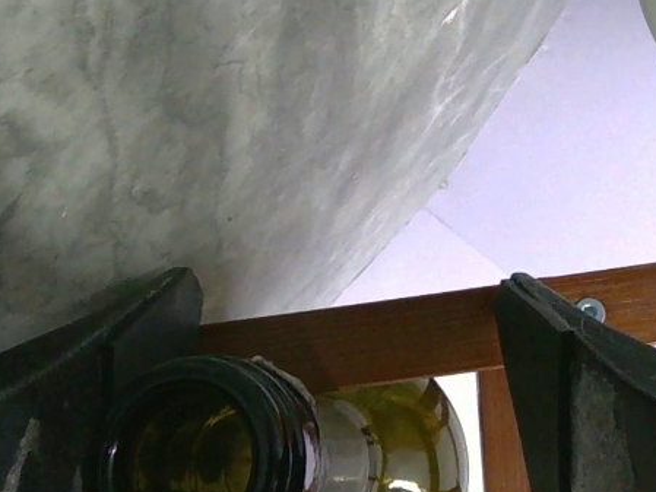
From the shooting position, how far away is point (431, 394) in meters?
0.18

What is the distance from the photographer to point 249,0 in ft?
0.32

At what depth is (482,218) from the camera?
62.2 cm

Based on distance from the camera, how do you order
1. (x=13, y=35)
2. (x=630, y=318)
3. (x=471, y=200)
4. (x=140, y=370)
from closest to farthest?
(x=13, y=35)
(x=140, y=370)
(x=630, y=318)
(x=471, y=200)

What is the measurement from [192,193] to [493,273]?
1.812ft

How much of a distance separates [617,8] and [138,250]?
0.40 meters

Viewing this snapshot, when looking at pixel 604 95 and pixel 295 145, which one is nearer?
pixel 295 145

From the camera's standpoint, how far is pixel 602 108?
1.531ft

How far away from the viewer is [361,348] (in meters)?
0.15

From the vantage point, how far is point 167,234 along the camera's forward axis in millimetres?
138

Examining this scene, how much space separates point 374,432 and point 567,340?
0.07 metres

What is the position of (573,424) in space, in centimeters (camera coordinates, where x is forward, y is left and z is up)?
(9.4, -3.7, -2.7)

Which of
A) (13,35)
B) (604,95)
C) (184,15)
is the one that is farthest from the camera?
(604,95)

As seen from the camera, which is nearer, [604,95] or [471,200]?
[604,95]

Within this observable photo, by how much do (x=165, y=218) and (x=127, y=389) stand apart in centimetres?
4.5

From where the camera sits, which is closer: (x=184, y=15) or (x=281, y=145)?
(x=184, y=15)

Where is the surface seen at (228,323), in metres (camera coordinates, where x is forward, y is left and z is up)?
(0.157, 0.024, -0.018)

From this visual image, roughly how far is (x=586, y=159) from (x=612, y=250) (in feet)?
0.31

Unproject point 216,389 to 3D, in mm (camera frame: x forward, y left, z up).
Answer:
(92, 15, -20)

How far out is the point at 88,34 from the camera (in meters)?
0.07

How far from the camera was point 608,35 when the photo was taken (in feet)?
1.40

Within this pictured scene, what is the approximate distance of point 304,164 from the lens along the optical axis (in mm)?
185

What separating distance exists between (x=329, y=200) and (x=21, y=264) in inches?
6.11
